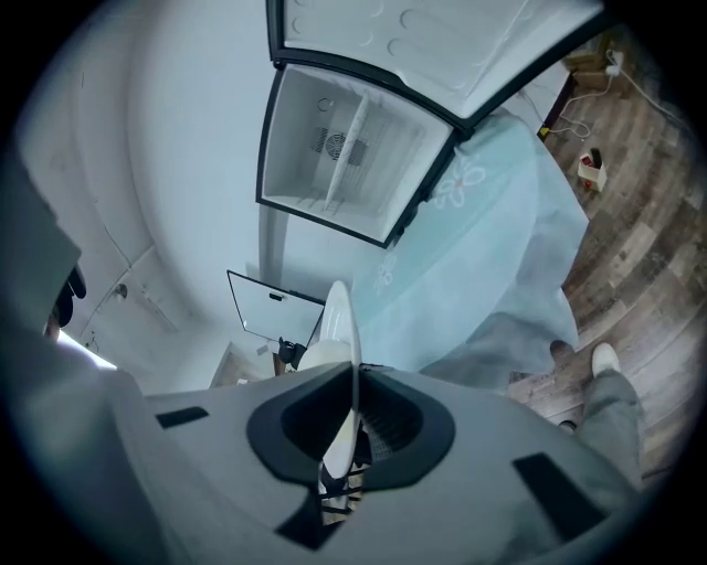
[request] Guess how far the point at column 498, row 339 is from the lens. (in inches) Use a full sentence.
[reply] Seen from the camera, the point at column 498, row 339 lies at a depth of 7.1 inches.
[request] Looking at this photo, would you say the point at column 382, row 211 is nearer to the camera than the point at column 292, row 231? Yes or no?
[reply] yes
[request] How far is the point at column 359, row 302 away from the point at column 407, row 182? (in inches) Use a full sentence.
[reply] The distance separating the point at column 359, row 302 and the point at column 407, row 182 is roughly 19.0 inches.
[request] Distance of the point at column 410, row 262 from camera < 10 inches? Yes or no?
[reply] no
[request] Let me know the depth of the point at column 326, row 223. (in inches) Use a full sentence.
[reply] The camera depth at the point at column 326, row 223 is 19.4 inches.
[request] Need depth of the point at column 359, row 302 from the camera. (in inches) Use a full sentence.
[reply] From the viewpoint of this photo, the point at column 359, row 302 is 27.5 inches away.
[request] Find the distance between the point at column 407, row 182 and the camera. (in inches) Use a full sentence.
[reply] The photo places the point at column 407, row 182 at a depth of 18.0 inches.
